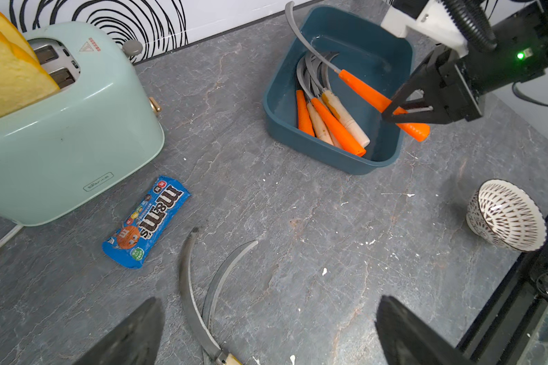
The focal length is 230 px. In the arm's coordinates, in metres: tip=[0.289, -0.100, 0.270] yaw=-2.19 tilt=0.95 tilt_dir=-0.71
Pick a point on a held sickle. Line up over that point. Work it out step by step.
Held sickle: at (363, 93)
Going straight down, the gripper lands at: (245, 301)
Gap right in the image ~ 0.152 m
Gap up in the image ~ 0.250 m
Image right, in the arm's axes = (cos(yaw), sin(yaw)) = (cos(-2.19), sin(-2.19)) = (-0.580, -0.814)
Image up, in the arm's axes = (-sin(yaw), cos(yaw)) = (0.814, -0.580)
Move = gap right * image right + gap up * image up = 0.152 * (-0.580, -0.814) + 0.250 * (0.814, -0.580) = (0.115, -0.269) m
Goal = tip + move = (0.289, -0.100) + (0.115, -0.269) = (0.404, -0.369) m
Length of the move = sqrt(0.115**2 + (-0.269)**2) = 0.293 m
Already lined up (within 0.02 m)? 0.293 >= 0.02, so no
